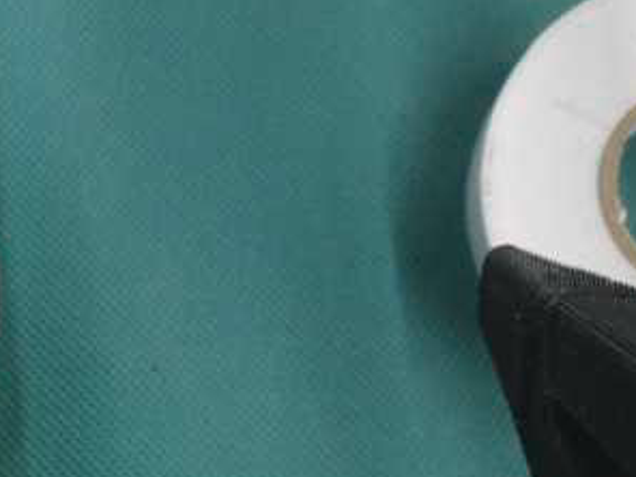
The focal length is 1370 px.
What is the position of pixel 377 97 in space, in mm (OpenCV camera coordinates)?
(11, -26, 253)

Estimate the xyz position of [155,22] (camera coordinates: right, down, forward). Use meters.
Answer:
(-0.030, -0.040, 0.254)

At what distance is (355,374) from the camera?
24.4cm

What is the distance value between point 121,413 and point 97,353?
0.038ft

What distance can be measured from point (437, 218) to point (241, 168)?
0.036 metres

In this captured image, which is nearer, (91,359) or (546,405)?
(546,405)

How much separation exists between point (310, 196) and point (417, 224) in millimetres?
20

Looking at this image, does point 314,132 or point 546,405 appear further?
point 314,132

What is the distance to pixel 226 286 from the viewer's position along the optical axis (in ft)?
0.805

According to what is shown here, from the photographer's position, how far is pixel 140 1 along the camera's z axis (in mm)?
254

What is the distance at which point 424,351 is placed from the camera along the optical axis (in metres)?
0.245

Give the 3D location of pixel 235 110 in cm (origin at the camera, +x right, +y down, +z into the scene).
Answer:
(-1.5, -2.4, 25.2)

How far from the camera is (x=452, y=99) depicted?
254mm

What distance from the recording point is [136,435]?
0.786 feet

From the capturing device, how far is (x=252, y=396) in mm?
242

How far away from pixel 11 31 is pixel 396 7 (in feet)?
0.236

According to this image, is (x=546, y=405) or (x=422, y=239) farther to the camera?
(x=422, y=239)

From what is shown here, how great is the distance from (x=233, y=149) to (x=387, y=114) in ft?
0.095

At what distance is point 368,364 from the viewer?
244 millimetres

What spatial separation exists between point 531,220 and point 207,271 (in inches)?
2.28

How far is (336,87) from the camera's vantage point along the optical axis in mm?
253
